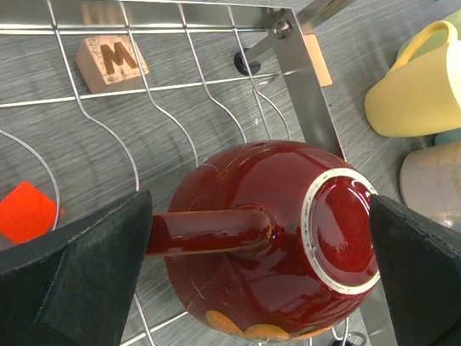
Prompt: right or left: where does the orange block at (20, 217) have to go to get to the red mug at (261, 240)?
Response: right

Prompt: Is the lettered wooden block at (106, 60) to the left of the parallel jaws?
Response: Yes.

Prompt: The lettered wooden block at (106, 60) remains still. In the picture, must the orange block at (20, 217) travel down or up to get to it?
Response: up

